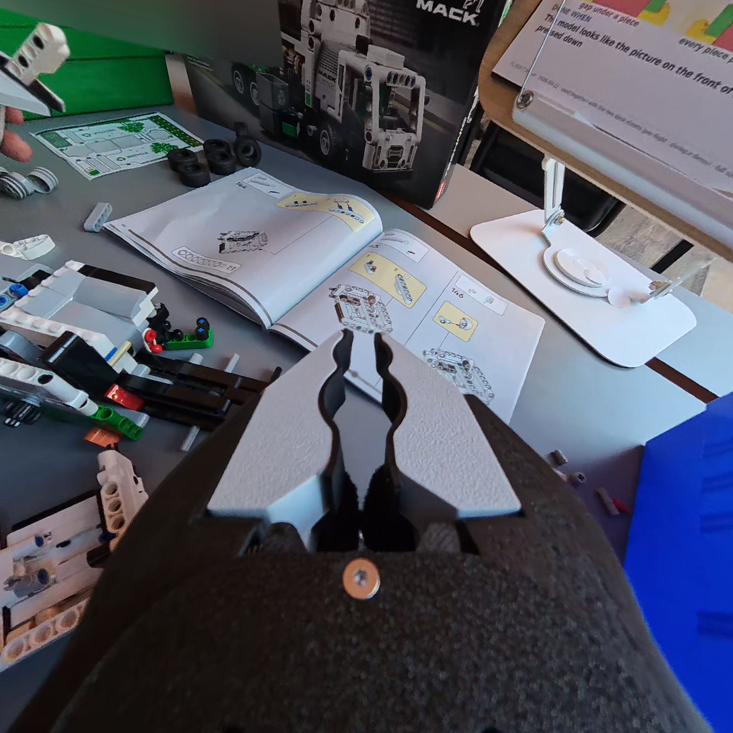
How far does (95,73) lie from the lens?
36.3 cm

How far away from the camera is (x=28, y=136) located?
0.34 metres

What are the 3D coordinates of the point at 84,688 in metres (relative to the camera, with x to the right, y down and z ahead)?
(-0.036, 0.041, 0.039)

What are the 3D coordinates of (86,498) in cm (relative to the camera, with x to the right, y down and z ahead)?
(-14.3, 6.7, 15.7)

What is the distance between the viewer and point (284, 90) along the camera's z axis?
0.35 m

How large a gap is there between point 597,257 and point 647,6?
0.22 metres

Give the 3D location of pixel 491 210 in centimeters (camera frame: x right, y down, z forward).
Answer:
(16.4, -20.5, 40.6)

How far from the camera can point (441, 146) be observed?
1.077ft

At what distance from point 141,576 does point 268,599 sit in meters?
0.03

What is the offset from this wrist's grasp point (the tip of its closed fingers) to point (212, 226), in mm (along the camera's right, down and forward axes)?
(-148, -119, 144)

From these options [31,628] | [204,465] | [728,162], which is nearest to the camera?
[204,465]

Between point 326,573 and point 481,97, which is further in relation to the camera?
point 481,97

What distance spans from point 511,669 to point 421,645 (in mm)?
12

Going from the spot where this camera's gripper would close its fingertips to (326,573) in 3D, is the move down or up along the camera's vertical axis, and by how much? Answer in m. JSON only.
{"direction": "down", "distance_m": 0.049}

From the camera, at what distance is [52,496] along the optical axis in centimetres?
16.1

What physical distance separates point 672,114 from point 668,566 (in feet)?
0.88

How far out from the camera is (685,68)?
19.2cm

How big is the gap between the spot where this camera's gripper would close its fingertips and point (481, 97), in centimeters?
27.1

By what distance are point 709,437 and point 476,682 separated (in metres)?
0.23

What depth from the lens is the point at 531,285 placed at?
32.1cm

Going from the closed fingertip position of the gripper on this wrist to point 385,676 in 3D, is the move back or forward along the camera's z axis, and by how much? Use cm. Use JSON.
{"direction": "back", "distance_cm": 11.2}

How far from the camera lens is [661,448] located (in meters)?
0.21

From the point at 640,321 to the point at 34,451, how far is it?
0.50 m

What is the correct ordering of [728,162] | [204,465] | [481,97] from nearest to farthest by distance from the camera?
[204,465] → [728,162] → [481,97]

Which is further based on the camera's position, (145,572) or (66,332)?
(66,332)

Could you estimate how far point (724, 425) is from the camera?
0.573 feet
